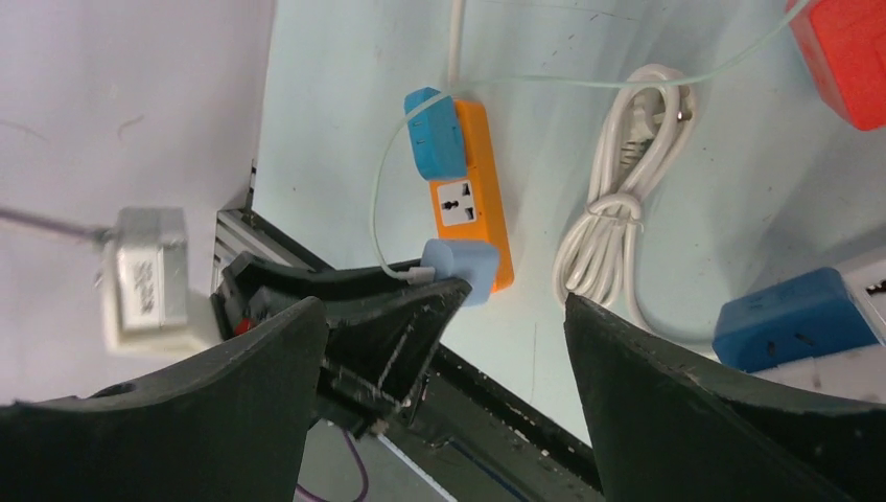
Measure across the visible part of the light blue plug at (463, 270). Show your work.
Physical size ≈ 4.9 cm
Opposite edges: (421, 260), (495, 279)
Apparent size = √((495 - 421)² + (279 - 260)²) = 76 px
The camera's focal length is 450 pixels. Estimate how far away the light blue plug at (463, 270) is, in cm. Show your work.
Depth = focal length × physical size / apparent size = 450 × 4.9 / 76 = 29.0 cm
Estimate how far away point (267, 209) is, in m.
0.58
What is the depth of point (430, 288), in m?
0.25
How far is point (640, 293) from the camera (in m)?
0.33
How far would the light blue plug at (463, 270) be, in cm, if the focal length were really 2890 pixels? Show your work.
Depth = focal length × physical size / apparent size = 2890 × 4.9 / 76 = 186.3 cm
